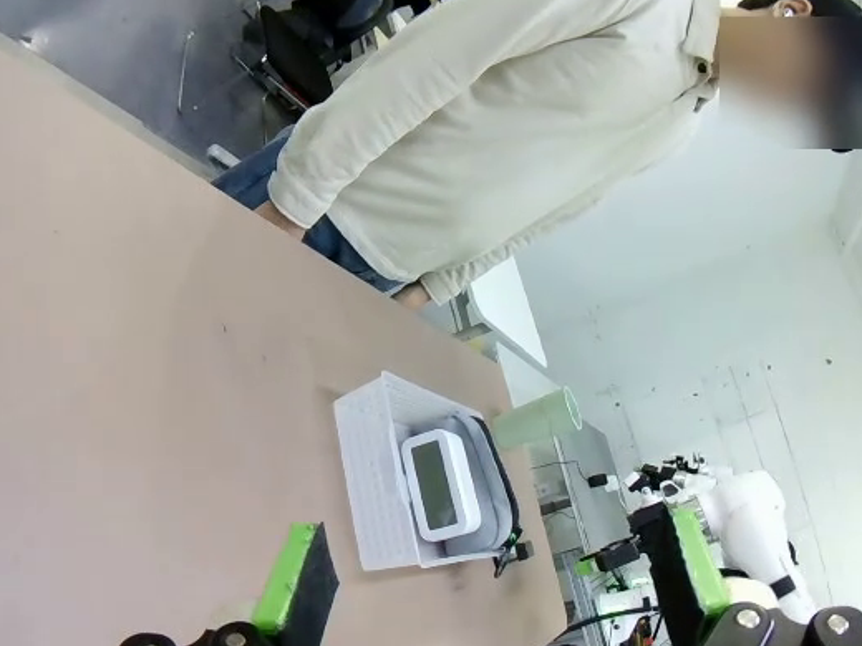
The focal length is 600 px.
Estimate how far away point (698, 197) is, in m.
3.32
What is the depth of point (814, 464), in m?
3.09
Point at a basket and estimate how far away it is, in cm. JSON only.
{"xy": [362, 486], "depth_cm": 62.0}
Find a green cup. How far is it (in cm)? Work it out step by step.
Pixel: (539, 418)
Opposite edges: (527, 403), (544, 443)
Size in the image = sqrt((544 - 527)^2 + (443 - 403)^2) = 43 px
Actual size ≈ 8.2 cm
Depth = focal length * actual size / size in the image = 600 * 8.2 / 43 = 114.4 cm
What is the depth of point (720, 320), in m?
3.72
